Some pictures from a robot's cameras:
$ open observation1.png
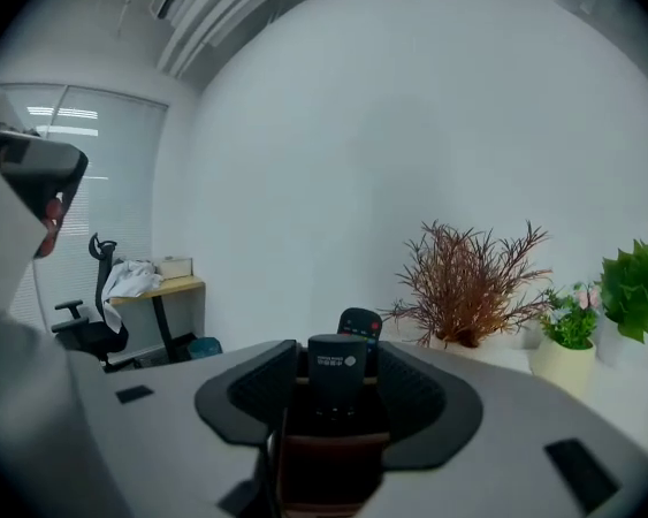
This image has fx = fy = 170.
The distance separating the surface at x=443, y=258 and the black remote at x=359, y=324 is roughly 207 millimeters.
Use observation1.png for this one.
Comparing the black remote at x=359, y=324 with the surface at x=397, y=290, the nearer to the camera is the black remote at x=359, y=324.
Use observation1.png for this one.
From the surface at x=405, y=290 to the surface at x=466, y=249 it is 167 millimeters.
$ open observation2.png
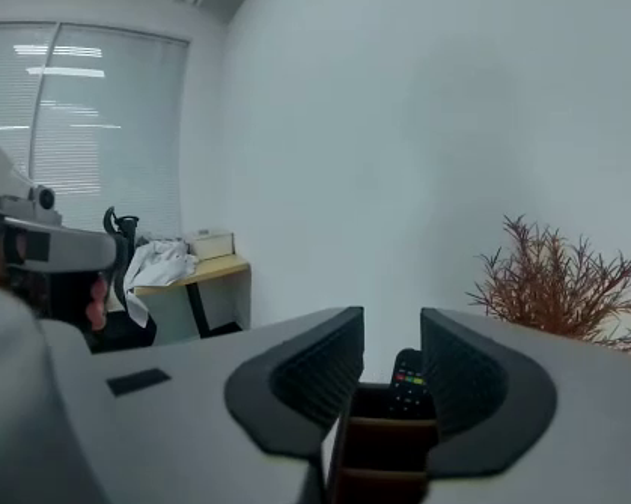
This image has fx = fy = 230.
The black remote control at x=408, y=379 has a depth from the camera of 222 millimeters.
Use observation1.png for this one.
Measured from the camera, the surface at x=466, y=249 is 262 millimeters away.
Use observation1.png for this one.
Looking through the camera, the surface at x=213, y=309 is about 1006 millimeters away.
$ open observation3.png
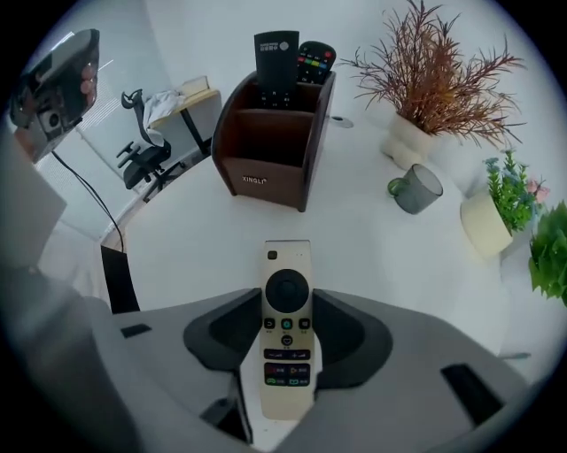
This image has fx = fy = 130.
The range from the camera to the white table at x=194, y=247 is 147 millimeters.
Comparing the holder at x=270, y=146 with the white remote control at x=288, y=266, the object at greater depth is the holder.
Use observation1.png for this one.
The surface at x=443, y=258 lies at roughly 269 millimeters from the camera.
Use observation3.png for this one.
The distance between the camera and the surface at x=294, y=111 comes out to 106 millimeters.
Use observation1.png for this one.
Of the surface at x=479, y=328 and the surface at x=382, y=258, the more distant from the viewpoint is the surface at x=382, y=258.
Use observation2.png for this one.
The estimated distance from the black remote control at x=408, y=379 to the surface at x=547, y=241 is 277 millimeters.
